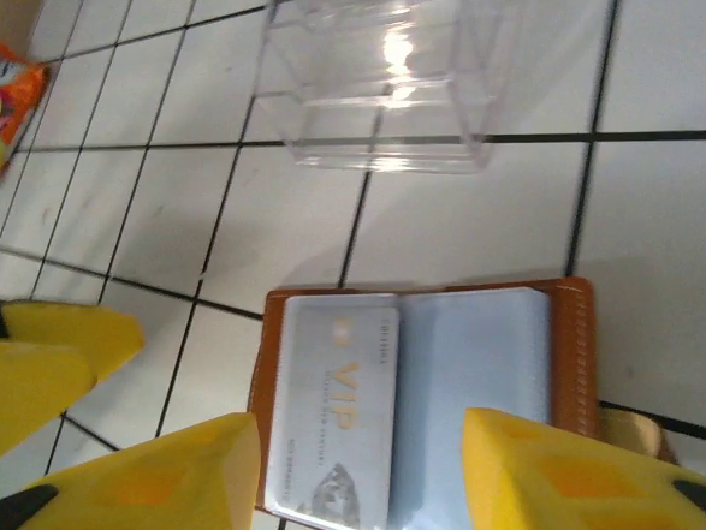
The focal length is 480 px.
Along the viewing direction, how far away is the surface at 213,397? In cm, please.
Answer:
Around 25.7 cm
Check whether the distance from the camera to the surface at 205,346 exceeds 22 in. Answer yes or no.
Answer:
No
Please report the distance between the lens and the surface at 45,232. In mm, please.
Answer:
Around 401 mm
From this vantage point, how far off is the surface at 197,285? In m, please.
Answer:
Around 0.285 m
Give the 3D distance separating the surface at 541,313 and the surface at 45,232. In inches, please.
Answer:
Around 16.0 in
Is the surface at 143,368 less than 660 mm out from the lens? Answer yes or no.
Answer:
Yes
